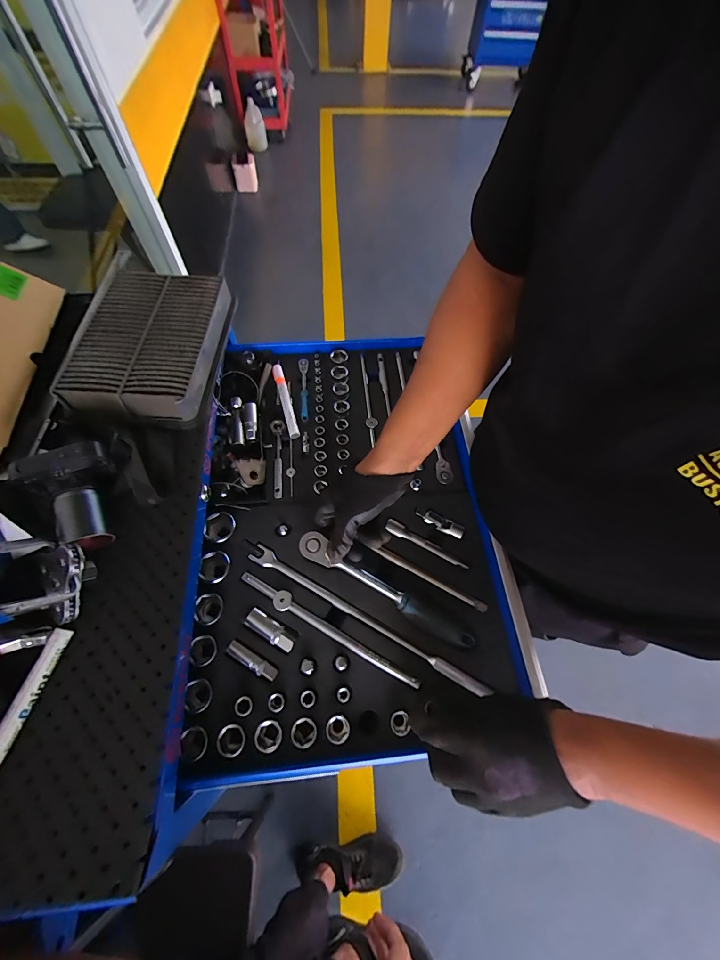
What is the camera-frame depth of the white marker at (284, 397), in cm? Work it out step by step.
Opposite edges: (275, 363), (296, 438)
Physical span across the view ≈ 12.4 cm
Span in pixels = √((296 - 275)² + (438 - 363)²) = 78 px
Focal length ≈ 350 px
Distance from the camera = focal length × physical span / span in pixels = 350 × 12.4 / 78 = 55.6 cm
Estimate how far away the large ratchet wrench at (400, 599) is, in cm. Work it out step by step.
Opposite edges: (303, 536), (475, 642)
Physical span across the view ≈ 24.7 cm
Span in pixels = √((475 - 303)² + (642 - 536)²) = 202 px
Distance from the camera = focal length × physical span / span in pixels = 350 × 24.7 / 202 = 42.8 cm
